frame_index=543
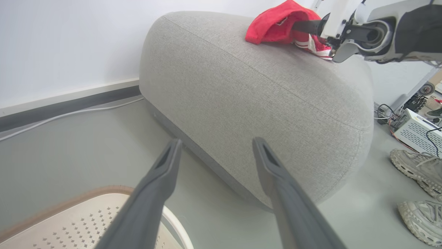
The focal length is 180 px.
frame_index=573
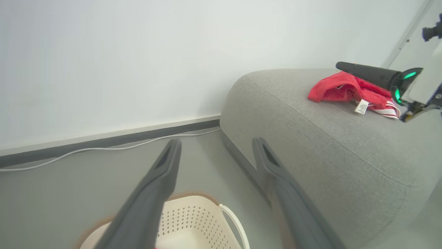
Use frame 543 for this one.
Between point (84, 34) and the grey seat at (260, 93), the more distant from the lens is point (84, 34).
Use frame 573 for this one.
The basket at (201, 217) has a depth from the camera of 43.5cm.
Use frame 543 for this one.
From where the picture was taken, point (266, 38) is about 35.4cm away.
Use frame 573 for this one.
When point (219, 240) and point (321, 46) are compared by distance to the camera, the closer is point (219, 240).
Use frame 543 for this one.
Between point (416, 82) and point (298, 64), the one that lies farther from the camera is point (416, 82).
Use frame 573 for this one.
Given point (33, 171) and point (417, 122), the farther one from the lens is point (33, 171).
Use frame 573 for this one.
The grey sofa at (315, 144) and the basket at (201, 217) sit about 32.2cm from each other.
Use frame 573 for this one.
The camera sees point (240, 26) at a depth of 63.7cm.
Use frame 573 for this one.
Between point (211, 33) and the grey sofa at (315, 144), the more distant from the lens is point (211, 33).
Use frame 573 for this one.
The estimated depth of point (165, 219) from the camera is 40.1cm.
